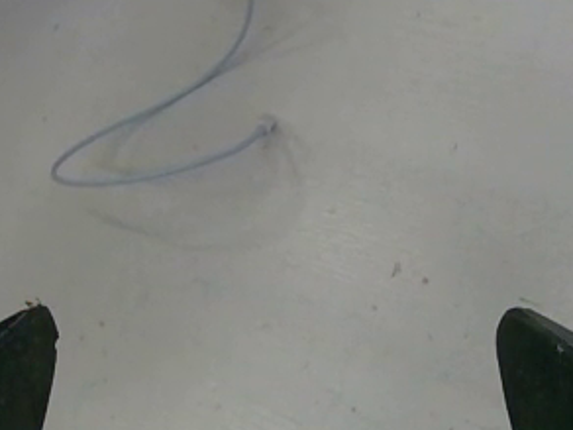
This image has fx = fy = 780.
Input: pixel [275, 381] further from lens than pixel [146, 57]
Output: No.
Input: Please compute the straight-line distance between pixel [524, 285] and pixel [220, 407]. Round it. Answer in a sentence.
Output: The vector from pixel [524, 285] to pixel [220, 407] has a length of 16 cm.
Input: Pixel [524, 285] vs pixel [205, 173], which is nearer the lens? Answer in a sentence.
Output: Looking at pixel [524, 285] and pixel [205, 173], what sits nearer the lens is pixel [524, 285].
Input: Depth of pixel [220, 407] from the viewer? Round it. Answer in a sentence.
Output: Measured from the camera, pixel [220, 407] is 39 cm away.
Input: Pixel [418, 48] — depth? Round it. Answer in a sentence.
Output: Relative to the camera, pixel [418, 48] sits at a depth of 39 cm.
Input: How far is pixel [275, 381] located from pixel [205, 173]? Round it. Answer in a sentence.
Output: The Euclidean distance from pixel [275, 381] to pixel [205, 173] measures 12 cm.
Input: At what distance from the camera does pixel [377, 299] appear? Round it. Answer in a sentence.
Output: Seen from the camera, pixel [377, 299] lies at a depth of 37 cm.
